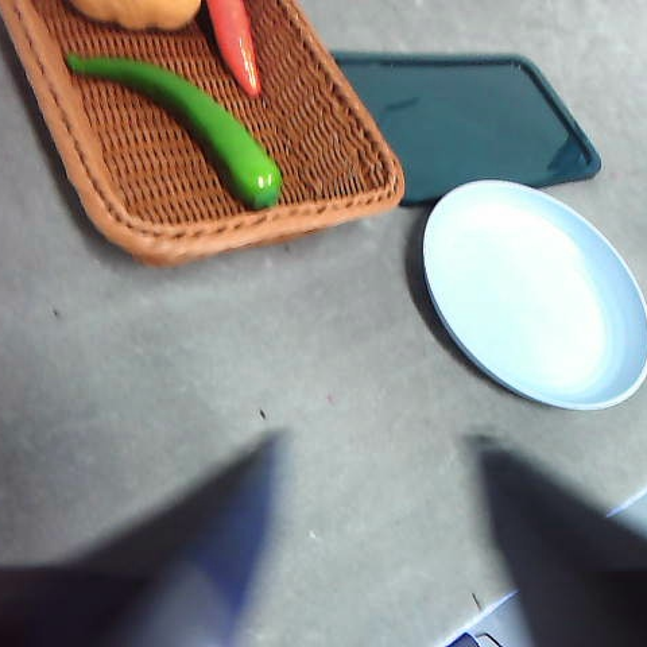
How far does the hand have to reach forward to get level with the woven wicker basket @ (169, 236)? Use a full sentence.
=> Depth-wise, along the approach, the woven wicker basket lies in front of the fingers by 0.198 meters.
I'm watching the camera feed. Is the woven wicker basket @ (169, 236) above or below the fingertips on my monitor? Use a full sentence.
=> The woven wicker basket @ (169, 236) appears above the fingertips in the shot.
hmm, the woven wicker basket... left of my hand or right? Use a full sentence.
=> The woven wicker basket is positioned to the gripper's left.
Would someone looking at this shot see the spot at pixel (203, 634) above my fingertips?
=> No.
